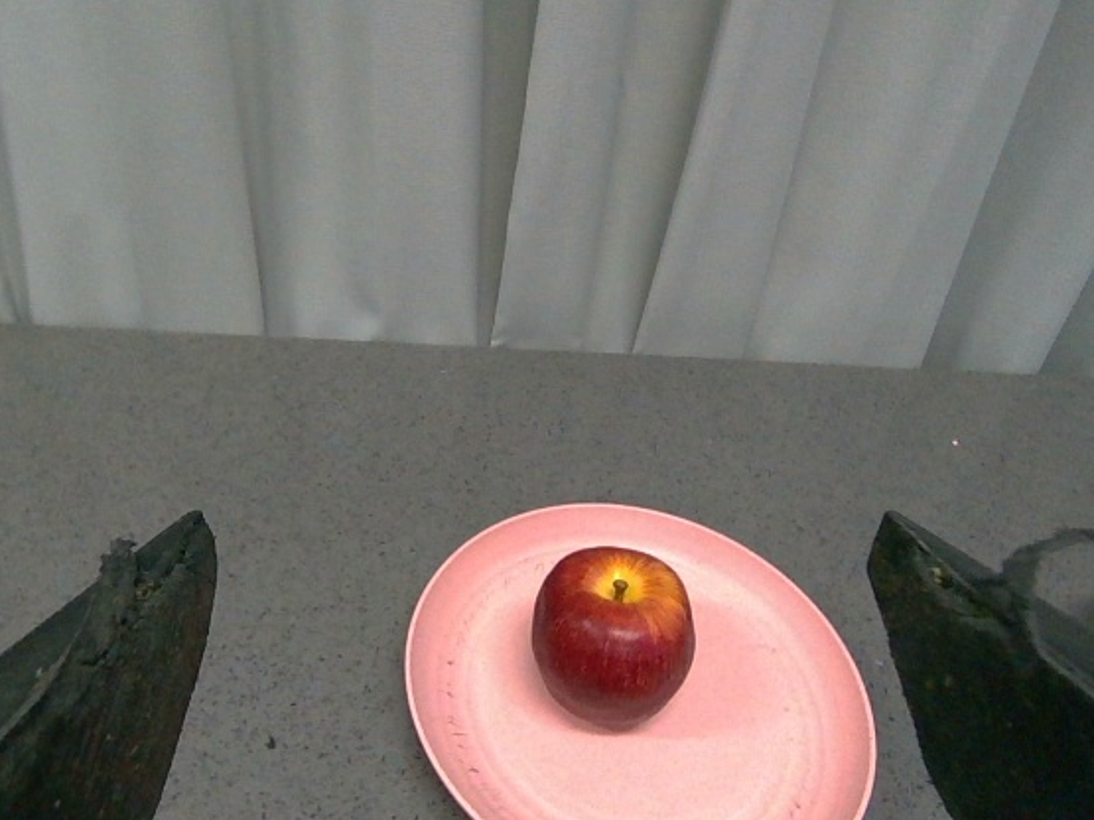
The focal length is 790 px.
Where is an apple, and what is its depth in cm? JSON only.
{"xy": [614, 629], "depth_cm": 34.9}
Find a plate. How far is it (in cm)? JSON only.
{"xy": [753, 765], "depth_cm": 37.2}
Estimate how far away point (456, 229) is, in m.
0.64
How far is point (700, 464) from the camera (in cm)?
57.8
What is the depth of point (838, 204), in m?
0.62
